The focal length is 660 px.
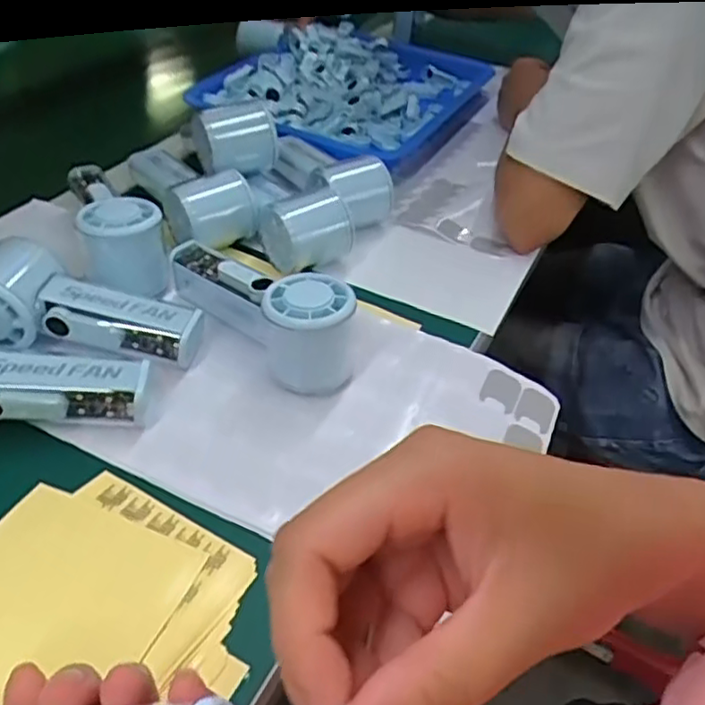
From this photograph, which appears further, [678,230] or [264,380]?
[678,230]

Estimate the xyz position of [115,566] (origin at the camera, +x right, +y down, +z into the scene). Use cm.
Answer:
(-11.9, 10.7, 33.3)

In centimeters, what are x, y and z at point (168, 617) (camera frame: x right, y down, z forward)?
(-8.7, 12.6, 31.4)

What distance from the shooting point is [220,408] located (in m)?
0.42

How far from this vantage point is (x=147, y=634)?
0.31 m

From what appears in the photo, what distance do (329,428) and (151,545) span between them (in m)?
0.12

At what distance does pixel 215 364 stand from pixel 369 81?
1.695ft

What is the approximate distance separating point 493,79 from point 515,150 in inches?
13.87

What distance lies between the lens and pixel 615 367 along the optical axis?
738 millimetres

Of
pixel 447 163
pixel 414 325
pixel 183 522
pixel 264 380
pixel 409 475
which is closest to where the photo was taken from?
pixel 409 475

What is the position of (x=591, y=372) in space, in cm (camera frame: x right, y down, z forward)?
(26.7, 2.2, 74.2)

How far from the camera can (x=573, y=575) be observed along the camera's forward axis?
0.17 metres

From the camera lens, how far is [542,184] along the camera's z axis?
544 mm

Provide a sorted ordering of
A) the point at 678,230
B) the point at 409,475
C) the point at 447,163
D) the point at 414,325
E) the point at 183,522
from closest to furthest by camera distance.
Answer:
the point at 409,475 → the point at 183,522 → the point at 414,325 → the point at 678,230 → the point at 447,163

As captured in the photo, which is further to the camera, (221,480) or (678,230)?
(678,230)

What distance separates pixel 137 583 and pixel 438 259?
392mm

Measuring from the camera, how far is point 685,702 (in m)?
0.21

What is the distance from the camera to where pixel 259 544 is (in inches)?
13.81

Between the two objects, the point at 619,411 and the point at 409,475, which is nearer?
the point at 409,475

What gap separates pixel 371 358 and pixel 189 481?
148 millimetres

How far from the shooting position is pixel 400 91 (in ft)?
2.63

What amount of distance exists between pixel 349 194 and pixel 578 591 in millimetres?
421

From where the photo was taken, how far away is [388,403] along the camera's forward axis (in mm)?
432
